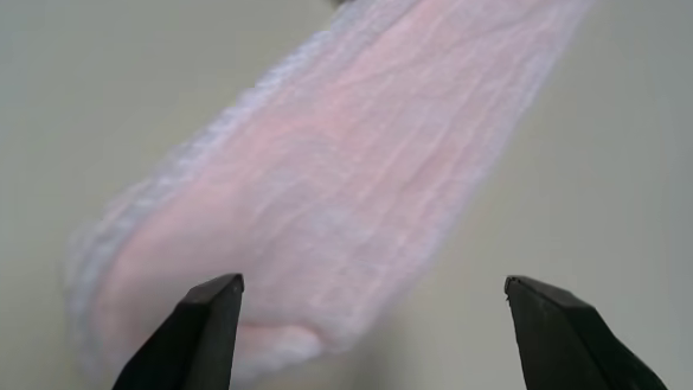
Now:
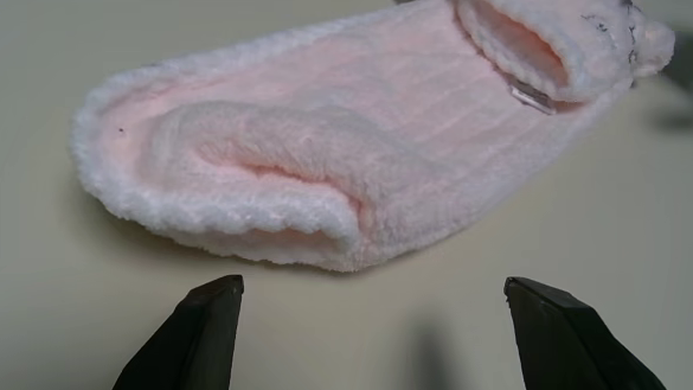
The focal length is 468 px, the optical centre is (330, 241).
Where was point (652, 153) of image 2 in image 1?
[663, 78]
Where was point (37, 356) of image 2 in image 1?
[249, 374]
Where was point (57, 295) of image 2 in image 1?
[243, 330]
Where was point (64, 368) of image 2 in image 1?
[268, 378]
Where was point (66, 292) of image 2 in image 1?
[248, 326]
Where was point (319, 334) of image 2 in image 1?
[421, 317]
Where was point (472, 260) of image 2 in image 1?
[518, 230]
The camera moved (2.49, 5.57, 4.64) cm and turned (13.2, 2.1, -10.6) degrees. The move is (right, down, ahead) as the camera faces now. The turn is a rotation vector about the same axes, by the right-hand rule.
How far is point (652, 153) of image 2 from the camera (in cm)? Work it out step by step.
Match in image 1: (663, 78)
Lens distortion: small
With the camera's turn undone = (663, 78) rotated by (-13.2, -2.1, 10.6) degrees = (640, 251)
Disparity in y = 251 - 153 = 98 px
Pixels from centre = 251 - 241 = 10 px
Depth = (focal length × move down - pixels from centre × move ahead) / disparity = (468 × 5.57 - 10 × 4.64) / 98 = (2606.76 - 46.4) / 98 = 2560.36 / 98 = 26.1 cm
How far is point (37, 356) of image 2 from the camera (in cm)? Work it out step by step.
Match in image 1: (249, 374)
Lens distortion: small
With the camera's turn undone = (249, 374) rotated by (-13.2, -2.1, 10.6) degrees = (186, 481)
Disparity in x = 186 - 37 = 149 px
Pixels from centre = 186 - 330 = -144 px
Depth = (focal length × move right - pixels from centre × move ahead) / disparity = (468 × 2.49 - (-144) × 4.64) / 149 = (1165.32 - (-668.16)) / 149 = 1833.48 / 149 = 12.3 cm
